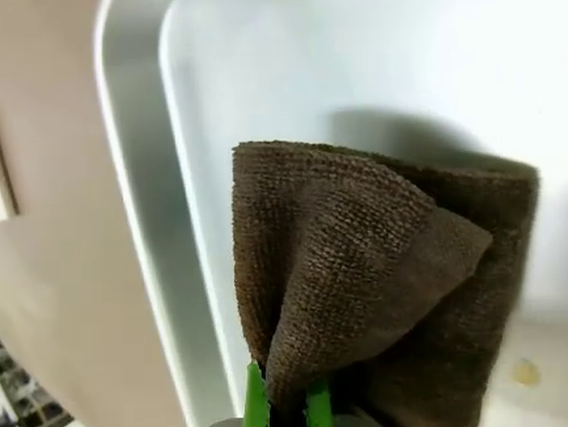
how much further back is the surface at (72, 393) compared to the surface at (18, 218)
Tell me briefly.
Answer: About 0.117 metres further away.
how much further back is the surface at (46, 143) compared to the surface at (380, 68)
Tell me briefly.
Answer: About 0.183 metres further away.
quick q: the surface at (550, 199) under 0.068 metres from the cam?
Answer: no
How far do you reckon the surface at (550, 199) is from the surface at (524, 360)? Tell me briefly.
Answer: Roughly 0.056 metres.
